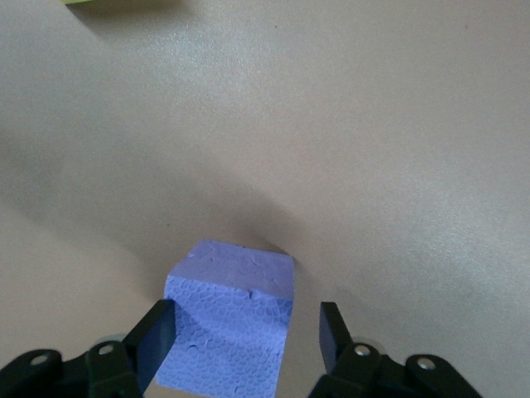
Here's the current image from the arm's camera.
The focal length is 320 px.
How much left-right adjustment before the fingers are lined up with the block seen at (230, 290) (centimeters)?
left by 0.6 cm
